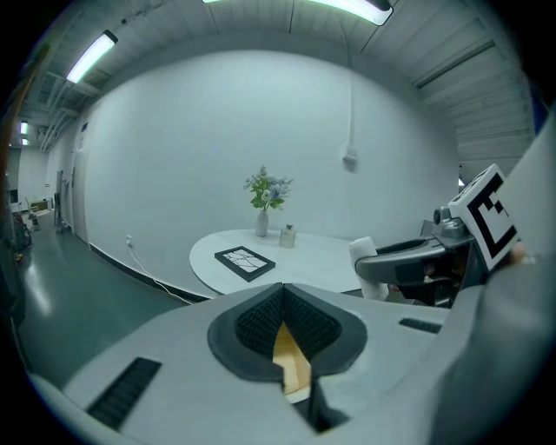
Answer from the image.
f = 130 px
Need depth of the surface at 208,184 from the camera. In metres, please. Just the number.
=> 0.770
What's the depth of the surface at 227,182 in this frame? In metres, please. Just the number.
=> 0.775
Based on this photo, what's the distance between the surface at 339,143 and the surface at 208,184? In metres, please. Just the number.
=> 0.909
